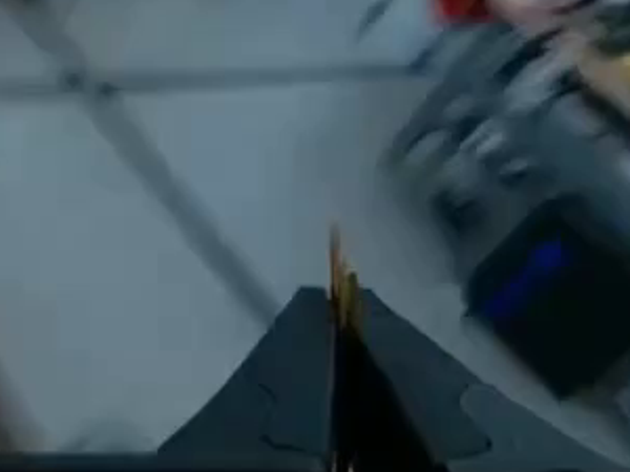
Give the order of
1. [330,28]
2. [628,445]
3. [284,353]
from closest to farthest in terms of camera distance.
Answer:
[284,353]
[628,445]
[330,28]

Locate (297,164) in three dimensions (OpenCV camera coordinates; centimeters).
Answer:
(-7.0, -26.1, 245.3)

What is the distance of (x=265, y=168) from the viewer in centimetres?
232.5

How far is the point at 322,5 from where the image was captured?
3659mm

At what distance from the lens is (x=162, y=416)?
1474mm

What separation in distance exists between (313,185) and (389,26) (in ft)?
6.425

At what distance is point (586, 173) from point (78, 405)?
5.737ft

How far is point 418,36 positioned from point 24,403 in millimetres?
3398

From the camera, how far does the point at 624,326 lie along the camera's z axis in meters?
2.109

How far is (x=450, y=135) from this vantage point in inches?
110.26

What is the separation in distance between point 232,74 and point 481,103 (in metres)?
0.963

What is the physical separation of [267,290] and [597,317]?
1018 mm

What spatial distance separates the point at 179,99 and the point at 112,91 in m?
0.254

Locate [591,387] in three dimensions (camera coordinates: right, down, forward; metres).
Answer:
(0.890, 0.487, 2.309)

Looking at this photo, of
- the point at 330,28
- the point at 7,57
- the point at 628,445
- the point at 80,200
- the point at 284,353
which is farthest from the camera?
the point at 330,28

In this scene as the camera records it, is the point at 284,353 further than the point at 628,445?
No

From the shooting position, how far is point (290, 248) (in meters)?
2.114

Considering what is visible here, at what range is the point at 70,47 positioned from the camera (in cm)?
220.5

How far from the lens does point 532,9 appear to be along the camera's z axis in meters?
2.238

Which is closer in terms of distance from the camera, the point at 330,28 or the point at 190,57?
the point at 190,57

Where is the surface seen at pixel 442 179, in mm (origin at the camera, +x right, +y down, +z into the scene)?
(530, -245, 2920)

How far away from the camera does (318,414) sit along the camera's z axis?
6.6 cm

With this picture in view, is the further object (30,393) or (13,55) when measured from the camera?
(13,55)
